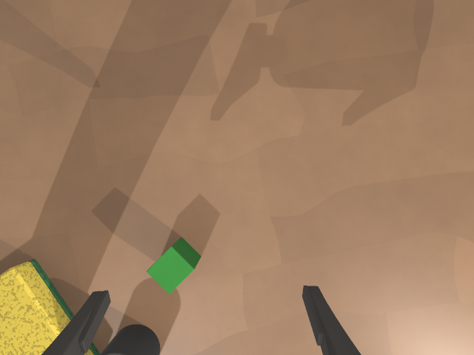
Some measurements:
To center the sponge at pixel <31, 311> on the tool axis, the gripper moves 15.0 centimeters to the left and 7.6 centimeters down.
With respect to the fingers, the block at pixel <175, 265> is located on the left.
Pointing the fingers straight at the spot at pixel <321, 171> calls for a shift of 9.6 centimeters to the right and 1.9 centimeters up.
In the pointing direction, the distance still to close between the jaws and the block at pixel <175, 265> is 6.0 centimeters.
